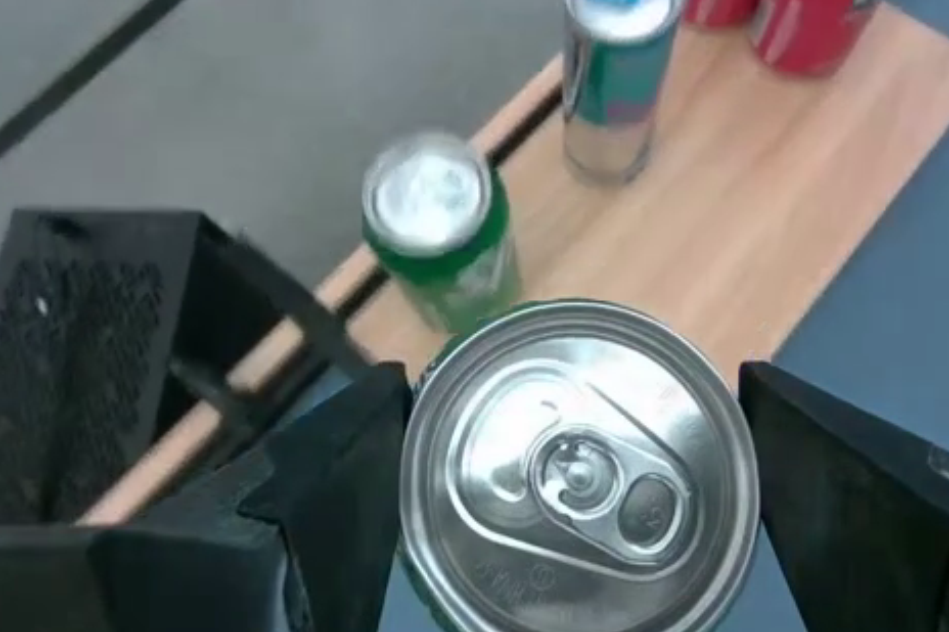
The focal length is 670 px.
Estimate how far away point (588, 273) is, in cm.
39.1
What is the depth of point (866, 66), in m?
0.43
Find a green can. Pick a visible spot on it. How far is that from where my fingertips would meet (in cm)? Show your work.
Where the fingertips would meet: pixel (576, 398), depth: about 11.0 cm
Green can: pixel (438, 238), depth: about 26.8 cm
Forward = object depth - fingertip depth = 26.8 - 11.0 = 15.8 cm
Right of the fingertips: about -4.1 cm
Down from the fingertips: about -3.7 cm
Distance = sqrt(forward^2 + right^2 + down^2) = sqrt(15.8^2 + (-4.1)^2 + (-3.7)^2) = 16.7 cm
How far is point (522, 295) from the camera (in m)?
0.39
